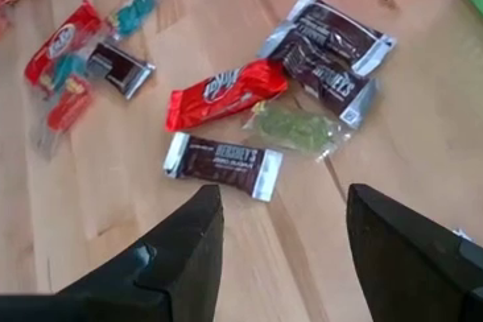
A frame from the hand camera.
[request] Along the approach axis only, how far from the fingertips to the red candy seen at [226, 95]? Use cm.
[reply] 17.8
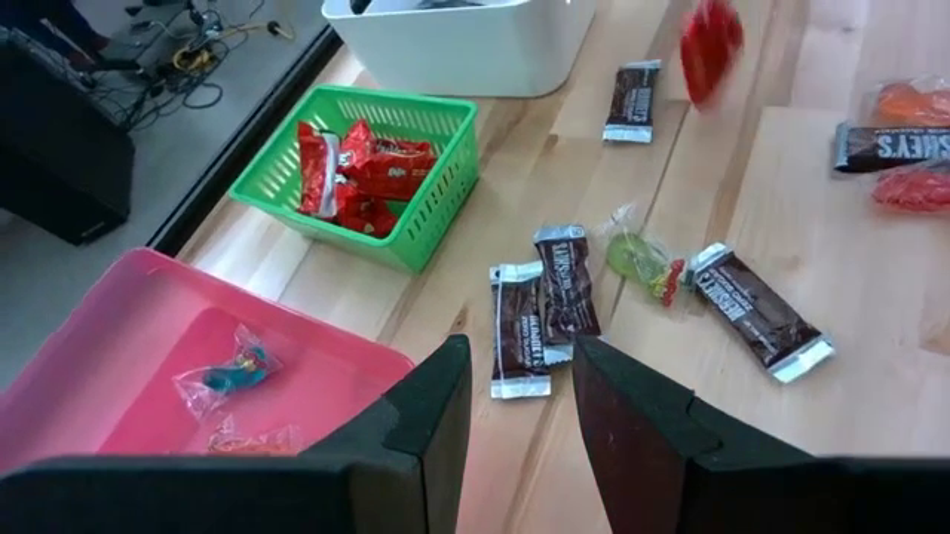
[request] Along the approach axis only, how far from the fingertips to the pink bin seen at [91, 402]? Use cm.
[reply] 17.2
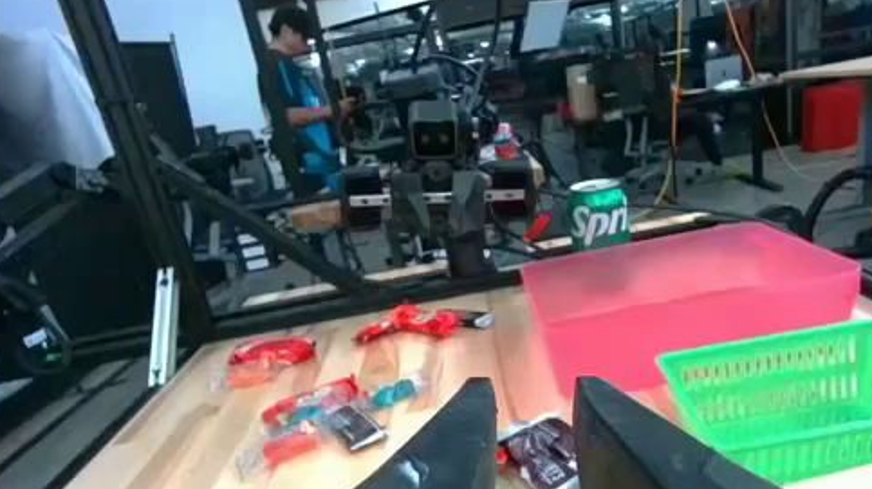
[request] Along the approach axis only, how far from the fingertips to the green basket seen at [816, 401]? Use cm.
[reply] 25.0
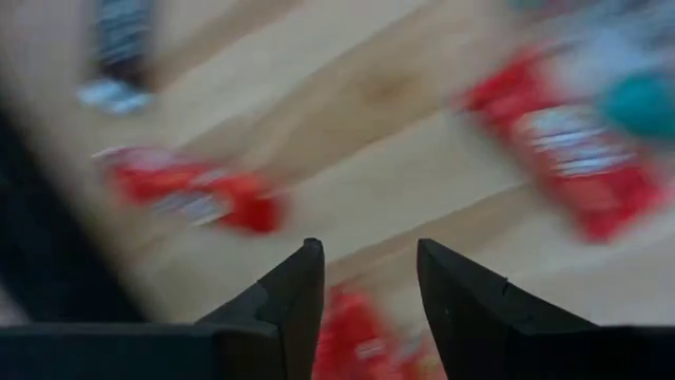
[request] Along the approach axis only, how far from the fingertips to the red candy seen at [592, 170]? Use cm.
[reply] 3.1
